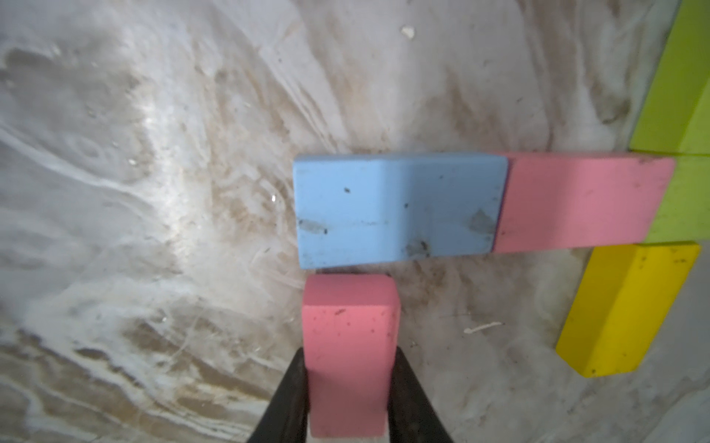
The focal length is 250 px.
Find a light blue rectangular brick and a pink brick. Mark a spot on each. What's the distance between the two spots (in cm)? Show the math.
Light blue rectangular brick: pixel (383, 208), depth: about 7.0 cm
Pink brick: pixel (351, 305), depth: about 7.4 cm
Gap in the image plane: about 2.8 cm
Depth gap = 7.4 - 7.0 = 0.4 cm
Distance = sqrt(gap in the image plane^2 + depth gap^2) = sqrt(2.8^2 + 0.4^2) = 2.8 cm
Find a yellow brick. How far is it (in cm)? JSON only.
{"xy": [634, 275], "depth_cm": 9.4}
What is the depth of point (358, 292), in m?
0.078
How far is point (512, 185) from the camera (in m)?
0.074
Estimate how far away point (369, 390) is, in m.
0.082
